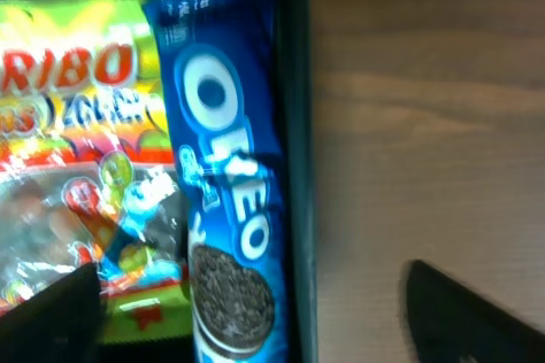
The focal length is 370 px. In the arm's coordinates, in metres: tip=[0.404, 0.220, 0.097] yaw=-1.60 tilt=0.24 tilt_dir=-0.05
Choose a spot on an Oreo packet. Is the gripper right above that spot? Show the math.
Oreo packet: at (223, 214)
Going straight down, the gripper lands at: (248, 214)
Offset right in the image ≈ -0.010 m
Offset up in the image ≈ 0.000 m
Image right, in the arm's axes = (cos(yaw), sin(yaw)) = (cos(-1.60), sin(-1.60)) = (-0.029, -1.000)
Image up, in the arm's axes = (-sin(yaw), cos(yaw)) = (1.000, -0.029)
Move = offset right · image right + offset up · image up = -0.010 · (-0.029, -1.000) + 0.000 · (1.000, -0.029) = (0.000, 0.010) m
Goal = tip + move = (0.404, 0.220) + (0.000, 0.010) = (0.404, 0.230) m
Distance to move = √(0.000² + 0.010²) = 0.010 m
Lined up (within 0.02 m)? 0.010 < 0.02, so yes
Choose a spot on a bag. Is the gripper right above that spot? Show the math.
Bag: at (21, 156)
Going straight down, the gripper lands at: (248, 214)
Offset right in the image ≈ -0.106 m
Offset up in the image ≈ 0.018 m
Image right, in the arm's axes = (cos(yaw), sin(yaw)) = (cos(-1.60), sin(-1.60)) = (-0.029, -1.000)
Image up, in the arm's axes = (-sin(yaw), cos(yaw)) = (1.000, -0.029)
Move = offset right · image right + offset up · image up = -0.106 · (-0.029, -1.000) + 0.018 · (1.000, -0.029) = (0.021, 0.105) m
Goal = tip + move = (0.404, 0.220) + (0.021, 0.105) = (0.425, 0.325) m
Distance to move = √(0.021² + 0.105²) = 0.107 m
Lined up (within 0.02 m)? 0.107 ≥ 0.02, so no
